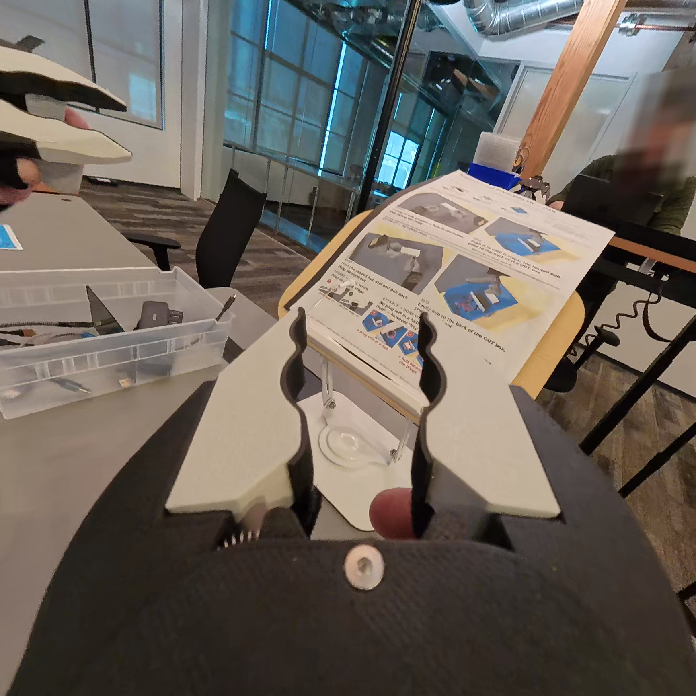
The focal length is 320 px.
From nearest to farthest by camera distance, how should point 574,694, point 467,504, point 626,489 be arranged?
point 574,694
point 467,504
point 626,489

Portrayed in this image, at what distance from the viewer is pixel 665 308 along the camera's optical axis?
308.7 centimetres

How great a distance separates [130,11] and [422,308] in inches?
220.86

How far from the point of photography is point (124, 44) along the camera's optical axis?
383.1 cm

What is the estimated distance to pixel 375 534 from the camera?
1.281ft

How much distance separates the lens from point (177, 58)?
13.655 ft

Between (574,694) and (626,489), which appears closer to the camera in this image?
(574,694)

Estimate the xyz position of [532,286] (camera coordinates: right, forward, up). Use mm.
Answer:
(217, 366, 72)

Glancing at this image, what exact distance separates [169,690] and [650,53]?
14.015ft

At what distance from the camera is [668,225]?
4.949 feet

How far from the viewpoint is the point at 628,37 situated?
8.378ft

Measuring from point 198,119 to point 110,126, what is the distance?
1.014m

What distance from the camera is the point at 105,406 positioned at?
455 millimetres

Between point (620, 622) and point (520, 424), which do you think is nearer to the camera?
point (620, 622)

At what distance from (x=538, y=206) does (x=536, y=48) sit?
3854mm

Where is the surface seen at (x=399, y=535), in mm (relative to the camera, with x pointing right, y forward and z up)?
(18, 113, -66)

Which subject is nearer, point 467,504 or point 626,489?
point 467,504

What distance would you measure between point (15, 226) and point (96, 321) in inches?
36.56

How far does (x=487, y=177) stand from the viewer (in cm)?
138.5

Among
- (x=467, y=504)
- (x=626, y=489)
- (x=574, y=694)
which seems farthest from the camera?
(x=626, y=489)

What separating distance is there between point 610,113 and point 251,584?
4.160m

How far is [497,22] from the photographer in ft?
8.862

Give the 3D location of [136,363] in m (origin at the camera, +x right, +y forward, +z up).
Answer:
(-0.296, 0.475, -0.022)
